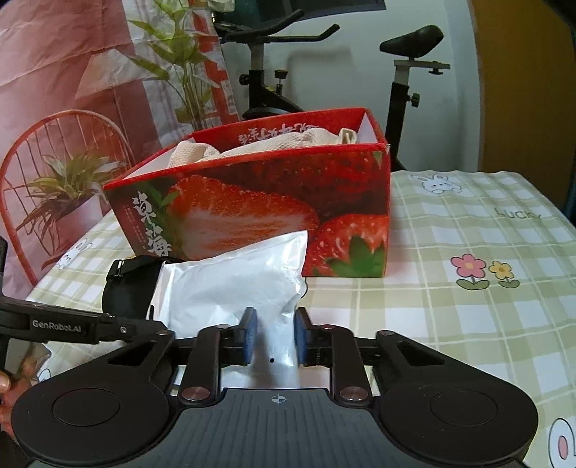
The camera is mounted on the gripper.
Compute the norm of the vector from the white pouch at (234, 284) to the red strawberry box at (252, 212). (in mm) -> 98
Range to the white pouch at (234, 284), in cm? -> 15
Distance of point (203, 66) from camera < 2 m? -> yes
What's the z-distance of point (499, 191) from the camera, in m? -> 0.33
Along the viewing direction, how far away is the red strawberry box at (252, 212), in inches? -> 9
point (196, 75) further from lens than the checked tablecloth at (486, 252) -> yes
